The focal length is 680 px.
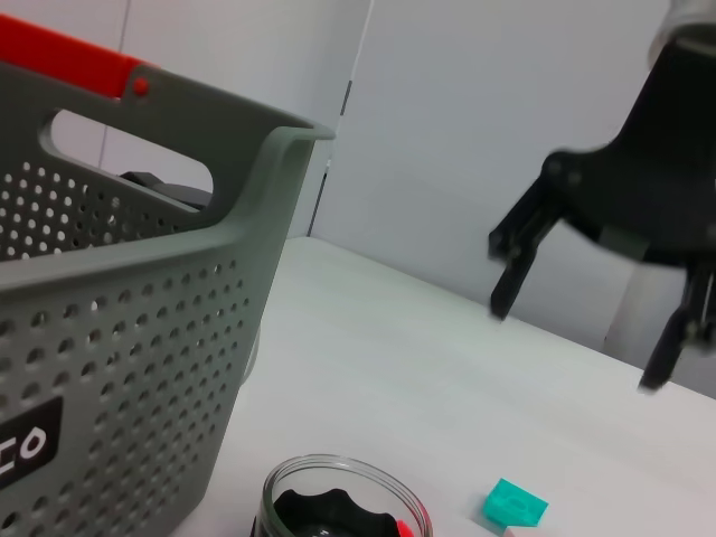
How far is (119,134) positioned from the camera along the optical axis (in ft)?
1.754

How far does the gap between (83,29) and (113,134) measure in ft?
0.288

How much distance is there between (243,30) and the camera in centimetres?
61.8

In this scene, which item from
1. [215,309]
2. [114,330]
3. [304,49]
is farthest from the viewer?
[304,49]

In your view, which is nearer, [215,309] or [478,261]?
[215,309]

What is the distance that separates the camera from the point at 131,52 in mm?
508

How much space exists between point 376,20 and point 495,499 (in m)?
0.607

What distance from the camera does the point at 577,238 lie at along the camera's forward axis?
802 mm

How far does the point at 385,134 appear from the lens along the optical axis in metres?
0.844

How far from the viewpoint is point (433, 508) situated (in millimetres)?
387

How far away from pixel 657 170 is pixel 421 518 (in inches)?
7.83

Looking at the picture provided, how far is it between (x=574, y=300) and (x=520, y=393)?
267mm

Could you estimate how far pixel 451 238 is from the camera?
84.5 cm

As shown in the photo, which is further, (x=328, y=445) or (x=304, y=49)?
(x=304, y=49)

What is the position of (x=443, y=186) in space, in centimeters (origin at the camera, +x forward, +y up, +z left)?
(83.5, 10.6, -11.4)

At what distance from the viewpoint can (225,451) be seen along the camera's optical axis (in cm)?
38.2

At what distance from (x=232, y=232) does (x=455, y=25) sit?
2.125ft

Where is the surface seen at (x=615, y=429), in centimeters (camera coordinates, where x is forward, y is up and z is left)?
(57.7, -13.1, -22.2)

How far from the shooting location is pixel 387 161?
85.0 centimetres

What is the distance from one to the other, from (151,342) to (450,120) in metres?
0.656

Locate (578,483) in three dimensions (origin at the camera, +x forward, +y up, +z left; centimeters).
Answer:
(46.6, -14.3, -15.5)

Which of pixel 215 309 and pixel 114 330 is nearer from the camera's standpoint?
pixel 114 330

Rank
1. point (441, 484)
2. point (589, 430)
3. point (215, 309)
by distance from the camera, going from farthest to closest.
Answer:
point (589, 430), point (441, 484), point (215, 309)
